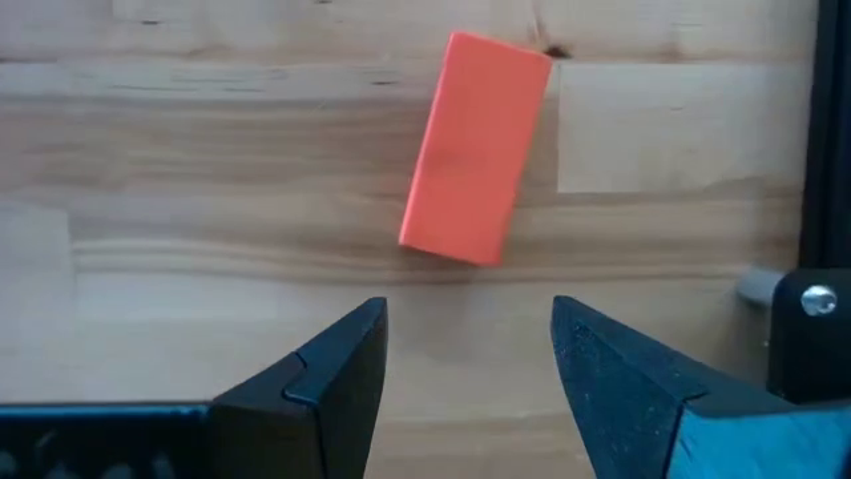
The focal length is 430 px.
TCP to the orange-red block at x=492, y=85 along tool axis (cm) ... 3
